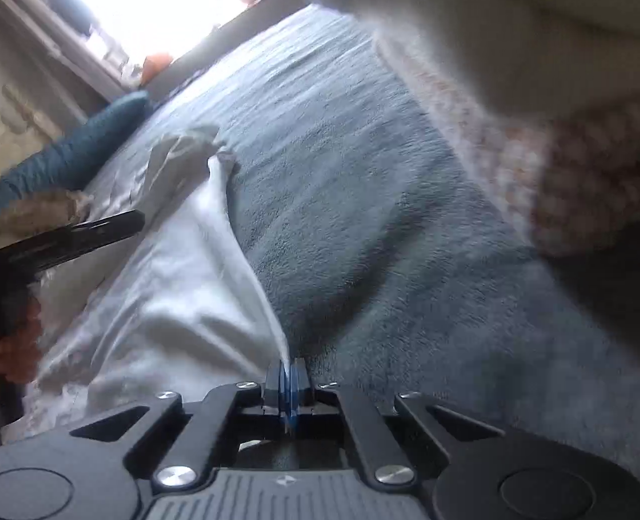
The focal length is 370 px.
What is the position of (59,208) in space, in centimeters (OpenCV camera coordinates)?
(-62.0, -13.3, 73.8)

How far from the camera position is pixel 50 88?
70.49 inches

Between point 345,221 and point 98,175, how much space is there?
122.1 centimetres

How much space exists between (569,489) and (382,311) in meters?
0.11

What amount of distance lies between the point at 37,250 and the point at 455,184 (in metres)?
0.26

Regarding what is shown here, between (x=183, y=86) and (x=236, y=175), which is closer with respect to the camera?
(x=236, y=175)

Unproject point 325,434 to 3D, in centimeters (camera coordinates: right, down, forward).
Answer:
(0.2, 4.6, 9.1)

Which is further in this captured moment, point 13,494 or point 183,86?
point 183,86

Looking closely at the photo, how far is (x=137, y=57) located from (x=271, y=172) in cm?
285.1

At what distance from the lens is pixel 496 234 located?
14.7 cm

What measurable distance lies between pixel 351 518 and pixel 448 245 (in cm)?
13.1

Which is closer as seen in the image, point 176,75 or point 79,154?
point 79,154

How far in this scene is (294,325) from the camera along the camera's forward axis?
173 mm

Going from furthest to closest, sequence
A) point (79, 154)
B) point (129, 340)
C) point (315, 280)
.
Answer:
point (79, 154) → point (129, 340) → point (315, 280)

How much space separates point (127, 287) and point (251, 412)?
0.895 ft

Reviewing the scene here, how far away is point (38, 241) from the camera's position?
20.2cm

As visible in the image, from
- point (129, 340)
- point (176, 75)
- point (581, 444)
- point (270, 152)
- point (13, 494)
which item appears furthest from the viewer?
point (176, 75)

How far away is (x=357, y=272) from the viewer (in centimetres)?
17.4

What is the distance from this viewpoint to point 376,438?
69 mm

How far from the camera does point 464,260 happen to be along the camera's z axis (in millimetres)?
149

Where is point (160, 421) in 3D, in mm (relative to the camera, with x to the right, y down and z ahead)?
(-34, 34, 70)

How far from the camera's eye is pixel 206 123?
0.57 metres

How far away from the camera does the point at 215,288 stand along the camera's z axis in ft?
0.68
